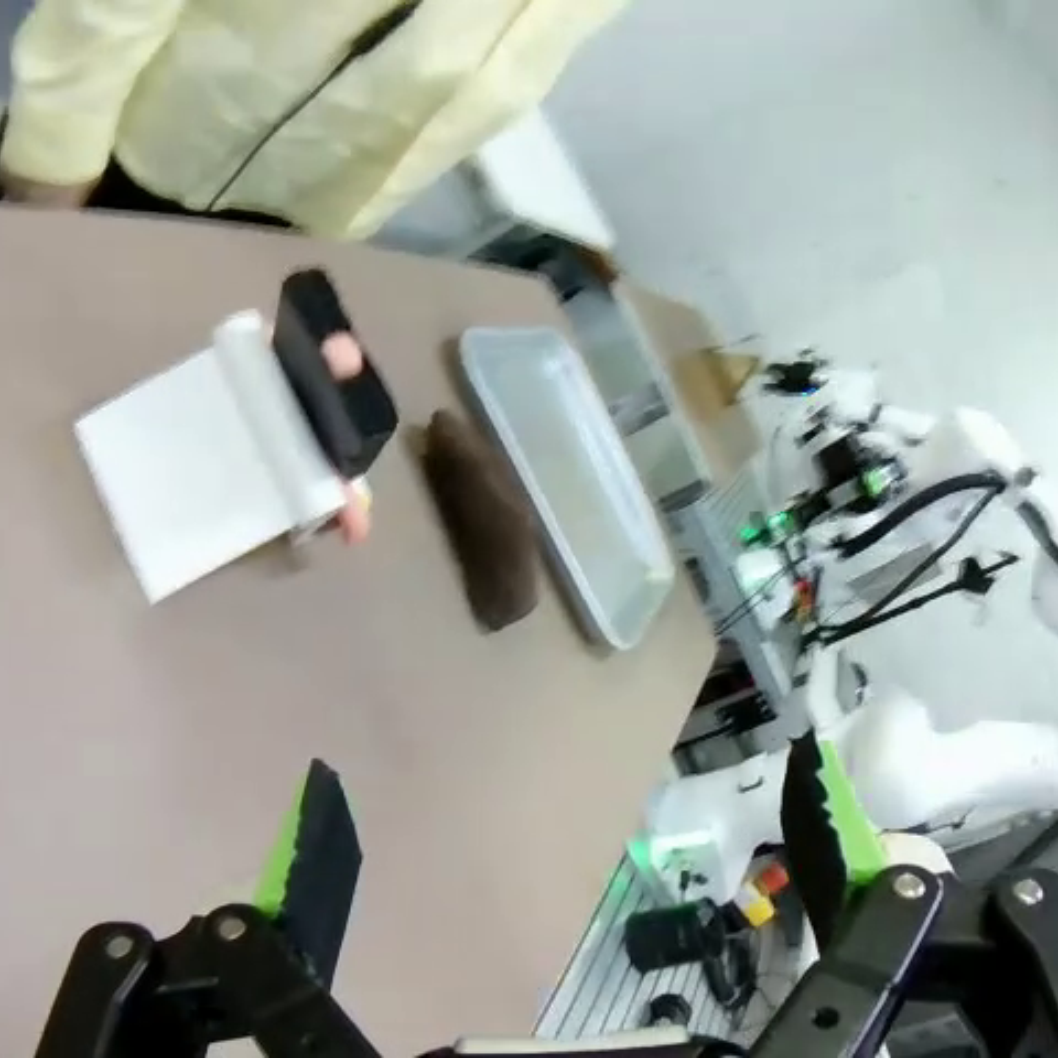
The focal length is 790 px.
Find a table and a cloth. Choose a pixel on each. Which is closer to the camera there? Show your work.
Table: pixel (12, 730), depth ≈ 27.5 cm
Cloth: pixel (477, 532), depth ≈ 62.3 cm
Compare the depths: 27.5 < 62.3
Answer: table
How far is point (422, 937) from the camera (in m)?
0.43
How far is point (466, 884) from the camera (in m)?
0.49
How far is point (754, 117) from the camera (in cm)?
339.6
